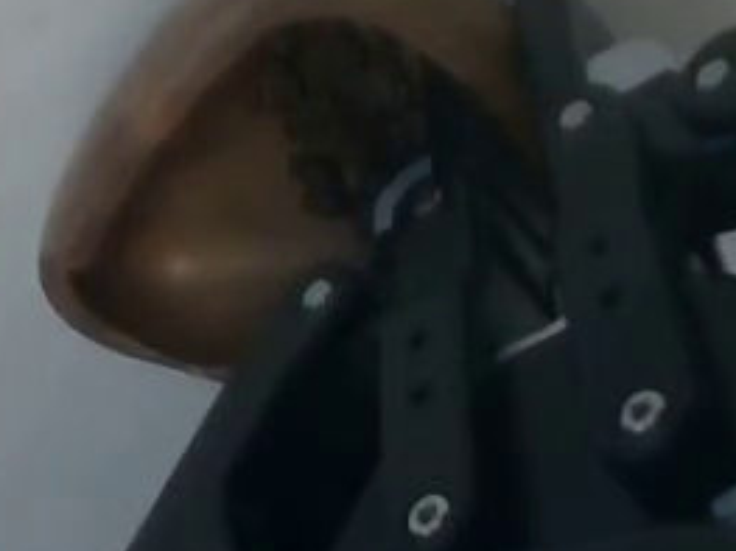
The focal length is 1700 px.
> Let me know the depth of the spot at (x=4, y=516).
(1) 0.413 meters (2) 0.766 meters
1
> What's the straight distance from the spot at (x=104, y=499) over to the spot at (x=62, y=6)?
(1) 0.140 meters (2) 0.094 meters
1
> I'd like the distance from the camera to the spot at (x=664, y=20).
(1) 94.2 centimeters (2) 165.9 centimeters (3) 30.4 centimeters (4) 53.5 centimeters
3
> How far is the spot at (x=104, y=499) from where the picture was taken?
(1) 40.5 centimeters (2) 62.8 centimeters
1
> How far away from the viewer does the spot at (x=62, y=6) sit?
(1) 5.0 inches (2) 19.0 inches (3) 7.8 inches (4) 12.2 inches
4
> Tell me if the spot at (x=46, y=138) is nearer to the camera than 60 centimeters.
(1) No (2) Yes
2
